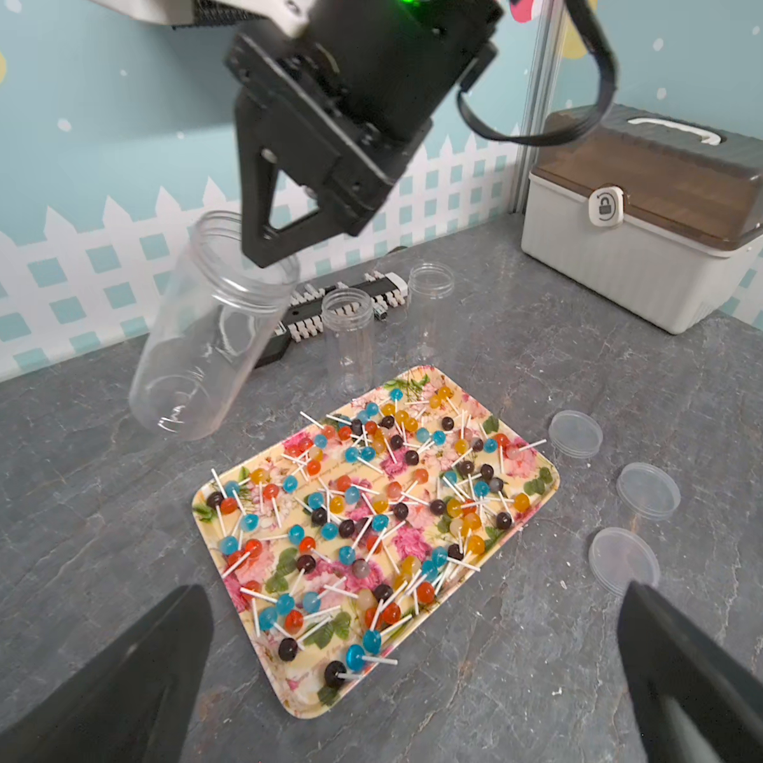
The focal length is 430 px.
- Output the position of the jar relative to the camera: x, y, z in cm, axes x right, y up, z forward.
= (-10.9, 1.2, 21.1)
- Could you estimate the x, y, z coordinates of the candies relative to the camera? I'd like them in cm, and the axes are x right, y up, z forward.
= (-3.8, -12.7, 38.2)
